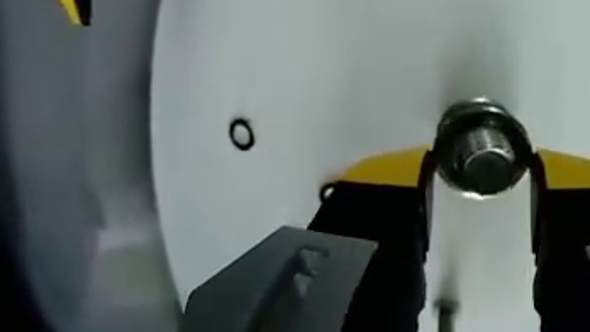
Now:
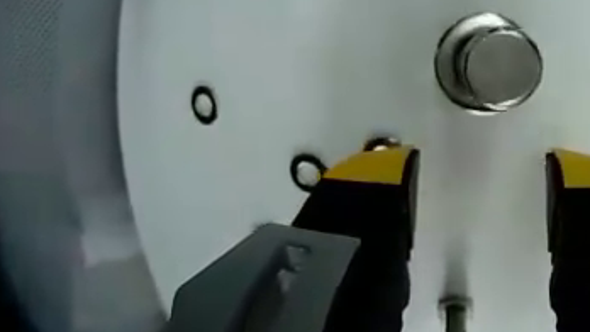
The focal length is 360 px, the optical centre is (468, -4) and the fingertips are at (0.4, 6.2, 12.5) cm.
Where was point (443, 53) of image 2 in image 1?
[444, 128]
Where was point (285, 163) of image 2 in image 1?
[313, 189]
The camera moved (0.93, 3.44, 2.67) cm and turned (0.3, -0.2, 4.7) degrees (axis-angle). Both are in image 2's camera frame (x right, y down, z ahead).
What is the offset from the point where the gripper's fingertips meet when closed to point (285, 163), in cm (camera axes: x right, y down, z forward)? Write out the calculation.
In image 1: (313, 189)
Lens distortion: too large to triangulate
Depth: about 13.2 cm
Right of the camera: about -8.1 cm
Down from the camera: about 7.4 cm
From the fingertips = (right, down, depth) - fingertips = (-8.1, 7.4, 13.2) - (0.4, 6.2, 12.5) = (-8.5, 1.2, 0.7) cm
Would the fingertips close on that exact spot? no
